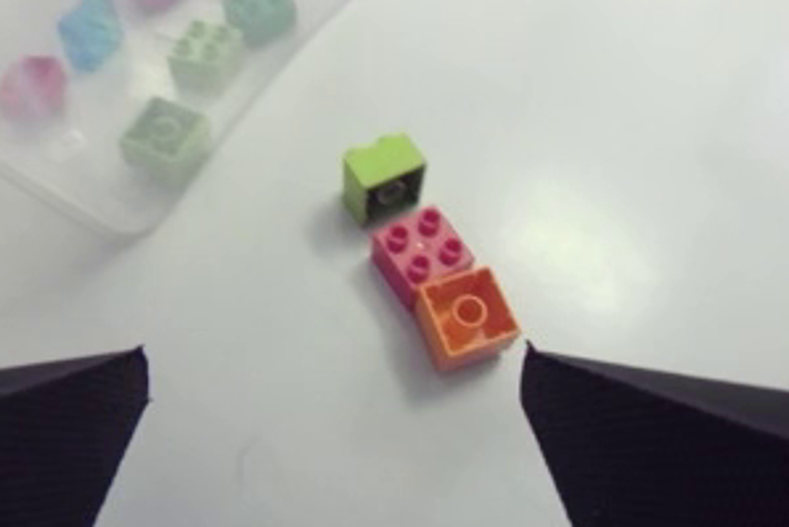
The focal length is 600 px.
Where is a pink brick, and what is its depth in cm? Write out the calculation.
Position in the image: (419, 252)
Opposite edges: (382, 276), (452, 229)
Span in pixels = sqrt((452 - 382)^2 + (276 - 229)^2) = 84 px
Real span: about 3.6 cm
Distance = focal length * real span / span in pixels = 600 * 3.6 / 84 = 25.7 cm
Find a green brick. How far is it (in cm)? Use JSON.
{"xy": [165, 139], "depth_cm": 25.0}
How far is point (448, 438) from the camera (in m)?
0.219
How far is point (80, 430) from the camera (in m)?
0.079
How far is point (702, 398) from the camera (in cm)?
5.9
